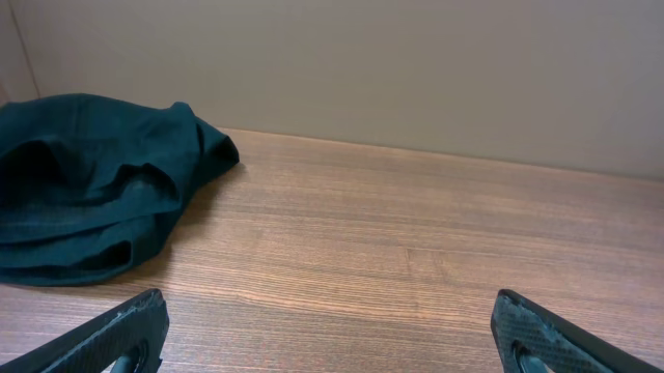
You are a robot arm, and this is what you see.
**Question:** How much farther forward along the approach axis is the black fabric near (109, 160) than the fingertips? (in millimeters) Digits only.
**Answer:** 290

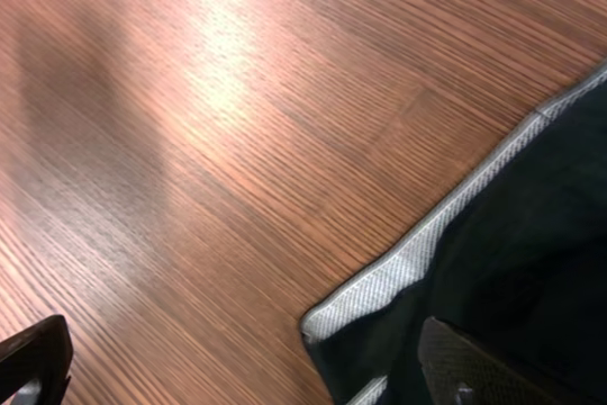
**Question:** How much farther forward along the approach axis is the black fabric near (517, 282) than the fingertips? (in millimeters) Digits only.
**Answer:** 69

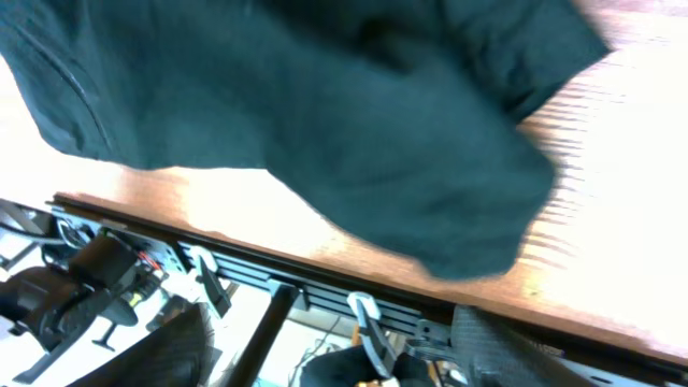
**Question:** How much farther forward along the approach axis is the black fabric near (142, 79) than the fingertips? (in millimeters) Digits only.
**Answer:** 202

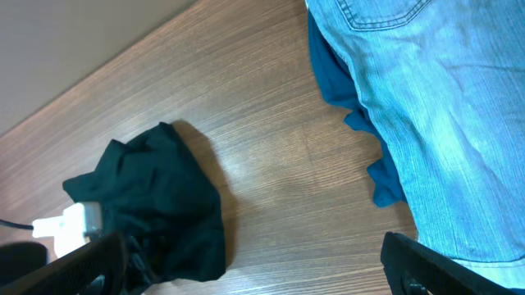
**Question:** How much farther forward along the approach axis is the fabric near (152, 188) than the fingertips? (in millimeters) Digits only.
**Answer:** 302

